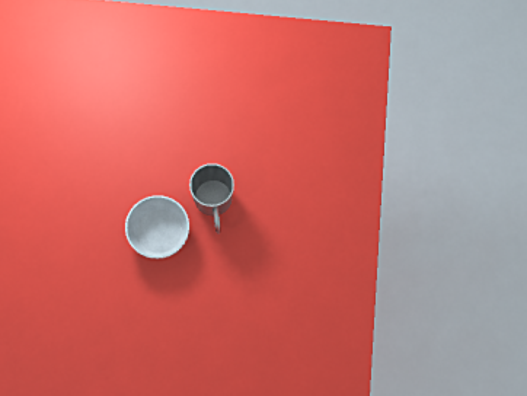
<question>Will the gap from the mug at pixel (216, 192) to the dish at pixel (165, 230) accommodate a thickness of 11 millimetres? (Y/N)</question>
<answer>Y</answer>
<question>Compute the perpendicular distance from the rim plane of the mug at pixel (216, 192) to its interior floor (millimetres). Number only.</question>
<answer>83</answer>
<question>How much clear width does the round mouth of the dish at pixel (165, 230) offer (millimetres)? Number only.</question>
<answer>110</answer>
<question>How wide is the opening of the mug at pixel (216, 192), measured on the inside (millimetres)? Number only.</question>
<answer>74</answer>
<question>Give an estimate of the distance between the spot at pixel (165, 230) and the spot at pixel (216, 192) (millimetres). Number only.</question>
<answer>122</answer>
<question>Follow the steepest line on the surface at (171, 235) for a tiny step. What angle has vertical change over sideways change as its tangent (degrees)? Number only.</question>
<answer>1</answer>
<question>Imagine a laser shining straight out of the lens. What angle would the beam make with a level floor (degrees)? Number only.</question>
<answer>74</answer>
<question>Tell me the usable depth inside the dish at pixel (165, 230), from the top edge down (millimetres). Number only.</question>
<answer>38</answer>
